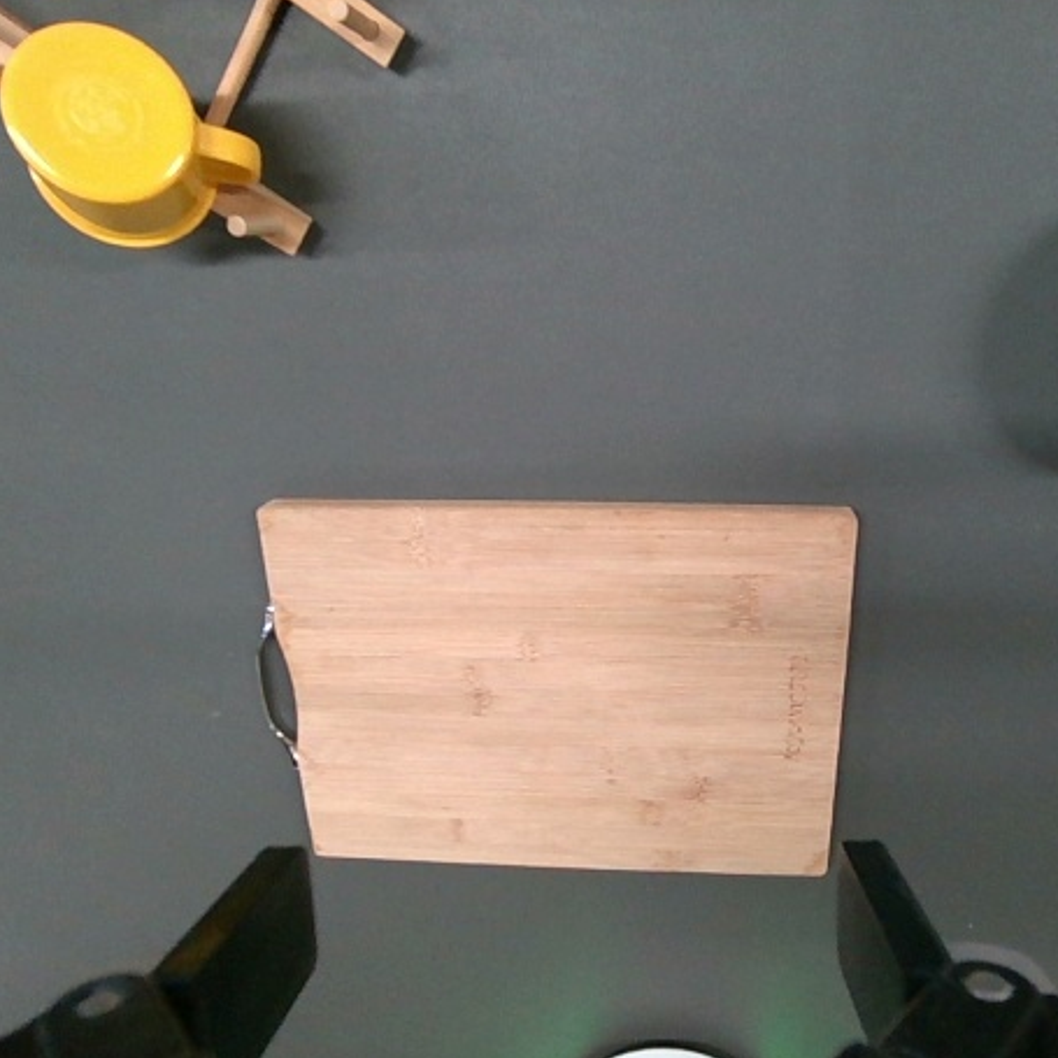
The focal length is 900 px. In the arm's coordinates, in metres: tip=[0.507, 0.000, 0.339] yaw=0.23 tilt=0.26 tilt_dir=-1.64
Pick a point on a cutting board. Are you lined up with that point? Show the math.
Cutting board: pixel (559, 689)
Going straight down, the gripper lands at: (663, 467)
Gap right in the picture ≈ -0.061 m
Gap up in the picture ≈ -0.129 m
Picture right, in the arm's axes = (cos(yaw), sin(yaw)) = (cos(0.23), sin(0.23)) = (0.974, 0.228)
Picture up, in the arm's axes = (-sin(yaw), cos(yaw)) = (-0.228, 0.974)
Move = gap right * picture right + gap up * picture up = -0.061 * (0.974, 0.228) + (-0.129) * (-0.228, 0.974) = (-0.030, -0.140) m
Target = tip + move = (0.507, 0.000) + (-0.030, -0.140) = (0.477, -0.140) m
Distance to move = sqrt((-0.030)^2 + (-0.140)^2) = 0.143 m
Lined up (within 0.02 m)? 0.143 >= 0.02, so no
